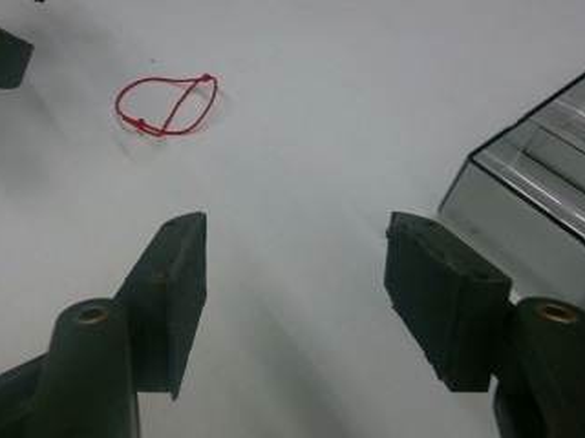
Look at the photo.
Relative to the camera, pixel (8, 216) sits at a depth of 6.7 inches.
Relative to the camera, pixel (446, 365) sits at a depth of 3.0 inches.
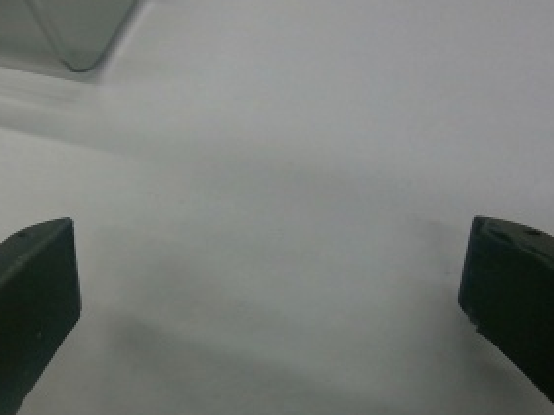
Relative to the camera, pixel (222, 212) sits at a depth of 4.8 inches.
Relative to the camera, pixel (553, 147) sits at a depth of 5.4 inches.
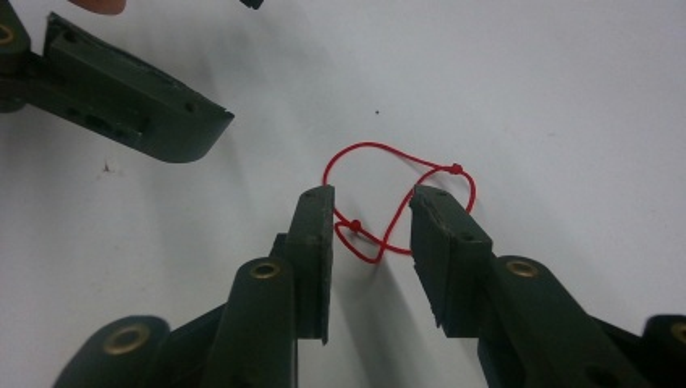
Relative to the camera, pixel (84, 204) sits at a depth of 5.6 inches.
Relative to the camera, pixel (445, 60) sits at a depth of 7.0 inches.
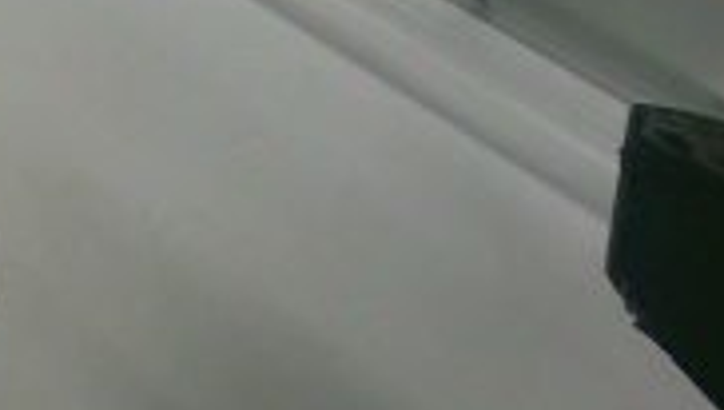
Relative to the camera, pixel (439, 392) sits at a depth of 5.6 inches.
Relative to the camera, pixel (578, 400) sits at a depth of 5.8 inches.
